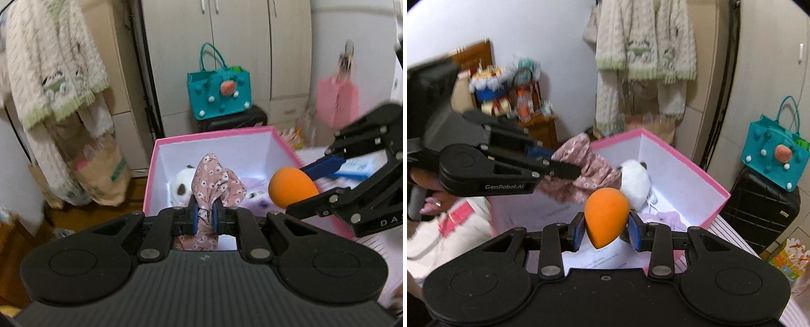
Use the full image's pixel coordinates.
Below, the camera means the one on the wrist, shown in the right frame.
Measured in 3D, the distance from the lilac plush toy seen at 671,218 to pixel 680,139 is 109.9 cm.
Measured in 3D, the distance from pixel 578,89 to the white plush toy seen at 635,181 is 129.7 cm.
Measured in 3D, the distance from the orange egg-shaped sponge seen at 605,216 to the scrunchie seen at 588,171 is 9.1 cm.
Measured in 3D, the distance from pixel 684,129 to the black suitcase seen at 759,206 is 74.5 cm.
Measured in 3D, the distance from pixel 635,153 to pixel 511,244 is 33.0 cm.
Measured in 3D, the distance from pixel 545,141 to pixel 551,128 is 8.1 cm.
